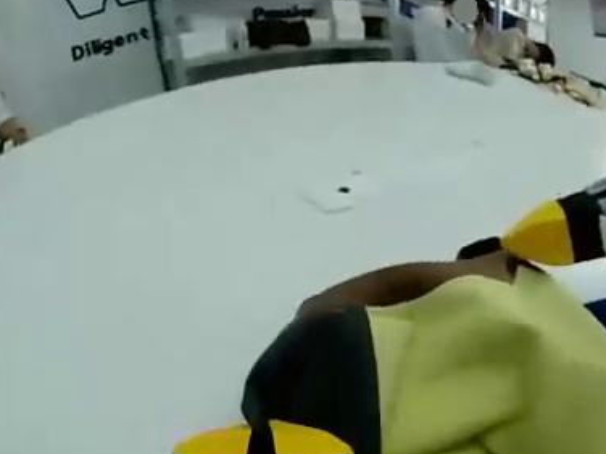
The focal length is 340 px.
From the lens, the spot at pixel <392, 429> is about 11.2 cm away.
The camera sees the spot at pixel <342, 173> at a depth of 31.7 cm.
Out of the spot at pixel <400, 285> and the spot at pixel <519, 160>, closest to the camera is the spot at pixel <400, 285>.
